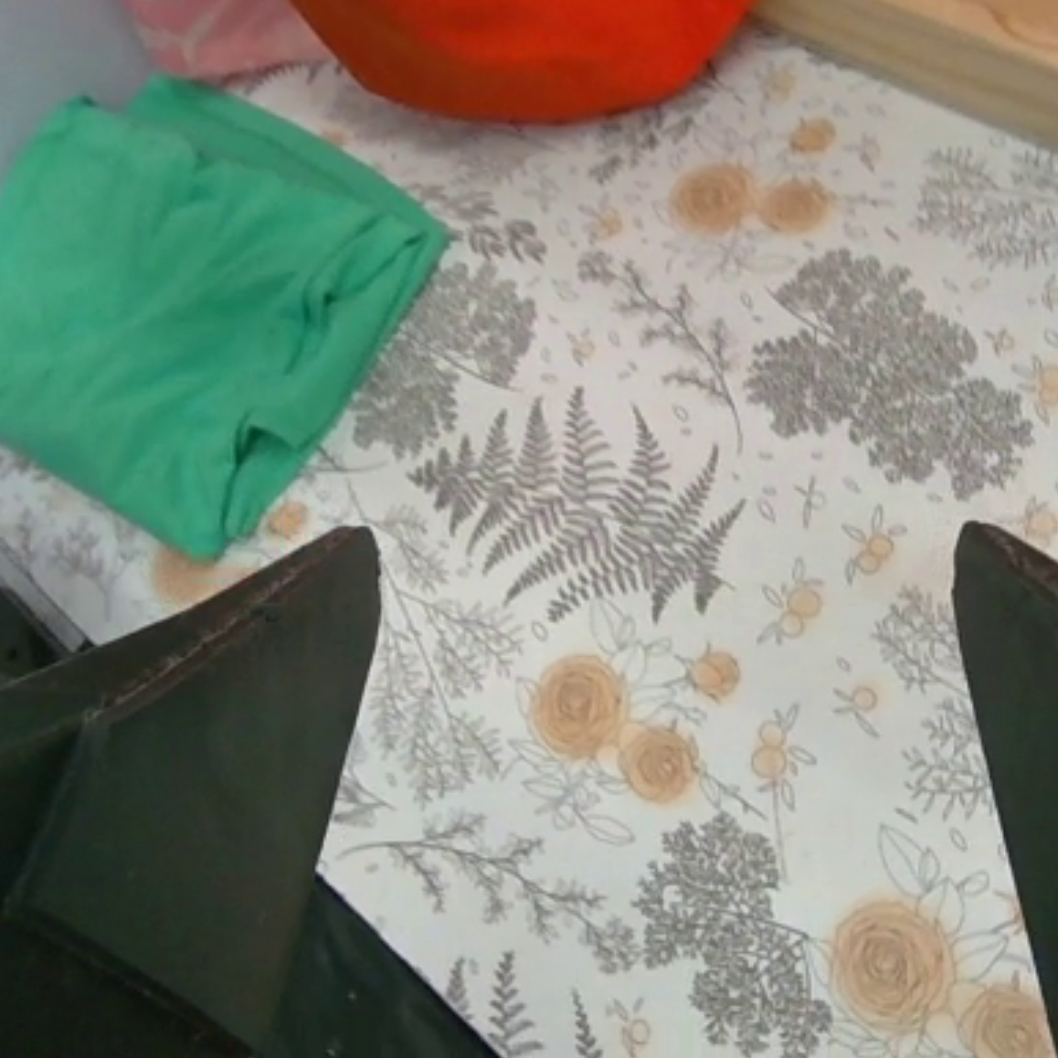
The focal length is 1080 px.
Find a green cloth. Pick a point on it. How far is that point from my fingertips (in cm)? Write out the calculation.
Where the fingertips would meet: at (665, 554), depth: about 14.9 cm
Green cloth: at (185, 280), depth: about 54.9 cm
Ahead = object depth - fingertip depth = 54.9 - 14.9 = 40.0 cm
Right of the fingertips: about -25.0 cm
Down from the fingertips: about -8.8 cm
Straight-line distance = sqrt(ahead^2 + right^2 + down^2) = sqrt(40.0^2 + (-25.0)^2 + (-8.8)^2) = 48.0 cm
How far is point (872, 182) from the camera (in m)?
0.484
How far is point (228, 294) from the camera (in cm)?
53.6
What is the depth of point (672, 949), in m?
0.380
